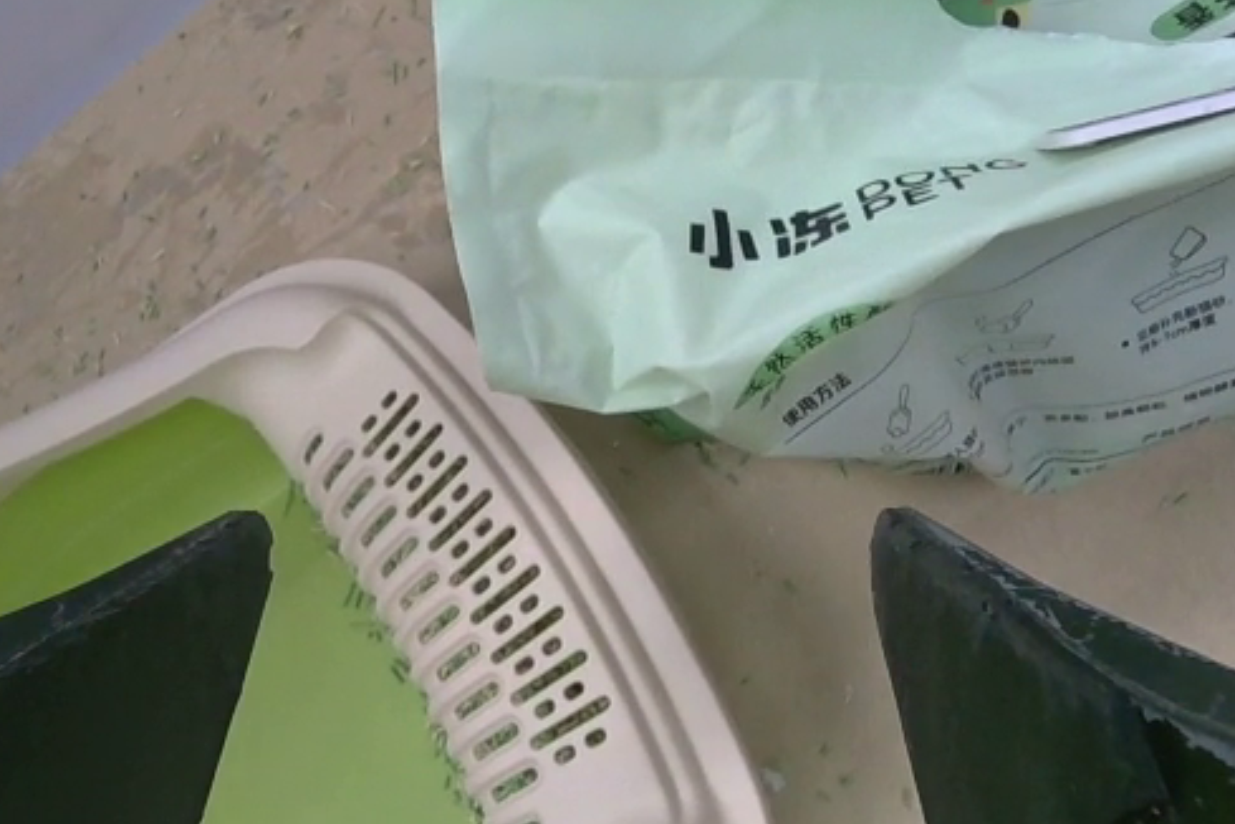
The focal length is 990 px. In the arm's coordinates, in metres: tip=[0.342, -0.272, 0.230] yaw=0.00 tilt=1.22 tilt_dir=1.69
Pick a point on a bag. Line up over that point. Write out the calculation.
Bag: pixel (756, 200)
Spot straight below the gripper: (786, 651)
Offset right in the image ≈ 0.026 m (as if seen from straight overhead; perspective puts the point's pixel left of the landing spot)
Offset up in the image ≈ 0.072 m
Image right, in the arm's axes = (cos(yaw), sin(yaw)) = (cos(0.00), sin(0.00)) = (1.000, 0.000)
Image up, in the arm's axes = (-sin(yaw), cos(yaw)) = (0.000, 1.000)
Move = offset right × image right + offset up × image up = 0.026 × (1.000, 0.000) + 0.072 × (0.000, 1.000) = (0.026, 0.072) m
Target = tip + move = (0.342, -0.272) + (0.026, 0.072) = (0.368, -0.200) m
Distance to move = √(0.026² + 0.072²) = 0.077 m
Lined up to begin with (within 0.02 m)? 0.077 ≥ 0.02, so no
